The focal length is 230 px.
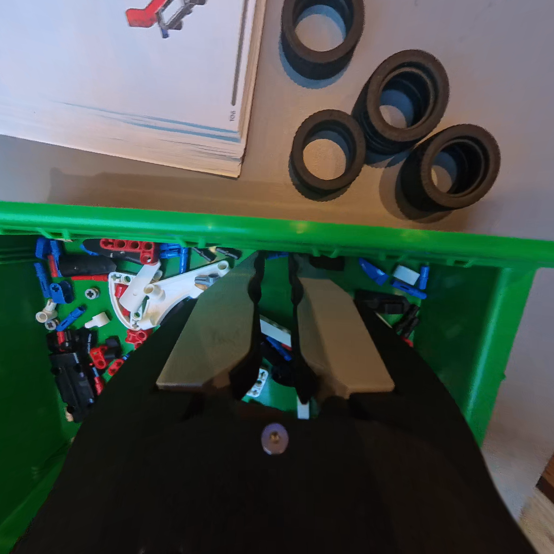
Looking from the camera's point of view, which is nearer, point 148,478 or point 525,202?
point 148,478

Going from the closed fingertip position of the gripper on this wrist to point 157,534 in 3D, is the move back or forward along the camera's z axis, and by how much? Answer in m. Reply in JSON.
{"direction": "back", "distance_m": 0.114}

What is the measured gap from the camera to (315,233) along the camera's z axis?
0.215 feet

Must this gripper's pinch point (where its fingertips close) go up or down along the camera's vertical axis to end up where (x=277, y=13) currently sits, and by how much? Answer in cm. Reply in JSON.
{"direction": "up", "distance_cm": 13.1}

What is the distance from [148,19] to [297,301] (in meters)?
0.164

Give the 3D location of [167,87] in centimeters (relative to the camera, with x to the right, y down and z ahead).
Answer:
(-6.0, -10.5, 12.8)

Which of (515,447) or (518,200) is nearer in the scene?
(518,200)

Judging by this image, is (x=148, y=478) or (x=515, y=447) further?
(x=515, y=447)

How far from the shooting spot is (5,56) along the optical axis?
0.129 meters

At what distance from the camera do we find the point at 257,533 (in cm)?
3.8

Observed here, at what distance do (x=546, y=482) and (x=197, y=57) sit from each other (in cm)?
71.8

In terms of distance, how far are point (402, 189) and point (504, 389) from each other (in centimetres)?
17.0

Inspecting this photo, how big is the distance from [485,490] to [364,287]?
0.391 feet

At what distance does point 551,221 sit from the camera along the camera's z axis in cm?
15.0

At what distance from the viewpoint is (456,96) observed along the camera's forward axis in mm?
136

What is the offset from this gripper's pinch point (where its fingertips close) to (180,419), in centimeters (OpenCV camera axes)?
(-2.3, 4.9, -9.6)

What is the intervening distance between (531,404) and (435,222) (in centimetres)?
16.3

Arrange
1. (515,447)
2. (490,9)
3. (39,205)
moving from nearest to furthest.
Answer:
(39,205), (490,9), (515,447)

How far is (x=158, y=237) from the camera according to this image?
3.38 inches

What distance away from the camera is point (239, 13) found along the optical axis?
0.117 metres

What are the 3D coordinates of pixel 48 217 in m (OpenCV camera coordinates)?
(-0.062, -0.016, 0.063)

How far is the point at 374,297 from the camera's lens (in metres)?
0.155

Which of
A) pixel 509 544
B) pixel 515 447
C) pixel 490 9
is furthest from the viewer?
pixel 515 447

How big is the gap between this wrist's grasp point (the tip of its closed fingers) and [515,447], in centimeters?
24.6

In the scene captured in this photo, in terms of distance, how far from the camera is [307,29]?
0.427 ft

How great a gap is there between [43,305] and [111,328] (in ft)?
0.154

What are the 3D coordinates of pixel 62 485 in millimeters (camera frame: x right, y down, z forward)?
(-43, 42, 47)
